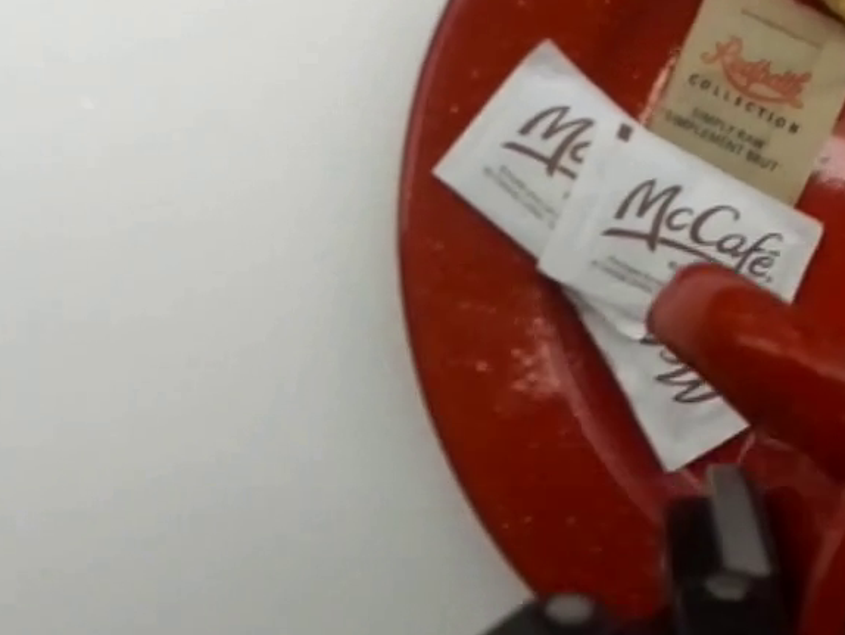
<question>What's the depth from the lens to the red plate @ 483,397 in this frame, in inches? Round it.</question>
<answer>The depth is 10 in.</answer>
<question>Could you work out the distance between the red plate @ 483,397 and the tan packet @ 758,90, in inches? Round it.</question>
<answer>roughly 4 in</answer>
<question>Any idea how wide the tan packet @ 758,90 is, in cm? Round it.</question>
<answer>I'd estimate 4 cm.</answer>
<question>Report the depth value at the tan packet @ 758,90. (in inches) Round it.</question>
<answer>It's 10 in away.</answer>
